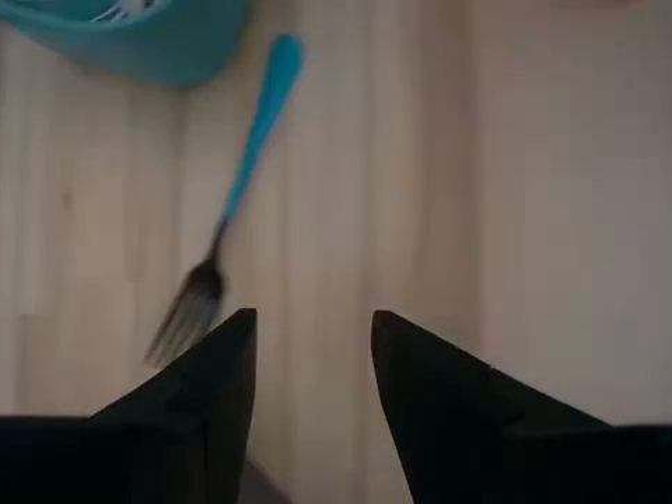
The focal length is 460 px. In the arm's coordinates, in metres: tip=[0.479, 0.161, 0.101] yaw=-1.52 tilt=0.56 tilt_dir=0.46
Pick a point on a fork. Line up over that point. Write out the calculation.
Fork: at (192, 312)
Where the gripper would land: (358, 333)
Gap right in the image ≈ -0.079 m
Gap up in the image ≈ 0.009 m
Image right, in the arm's axes = (cos(yaw), sin(yaw)) = (cos(-1.52), sin(-1.52)) = (0.051, -0.999)
Image up, in the arm's axes = (-sin(yaw), cos(yaw)) = (0.999, 0.051)
Move = gap right × image right + gap up × image up = -0.079 × (0.051, -0.999) + 0.009 × (0.999, 0.051) = (0.005, 0.079) m
Target = tip + move = (0.479, 0.161) + (0.005, 0.079) = (0.484, 0.240) m
Distance to move = √(0.005² + 0.079²) = 0.079 m
Lined up to begin with (within 0.02 m)? 0.079 ≥ 0.02, so no
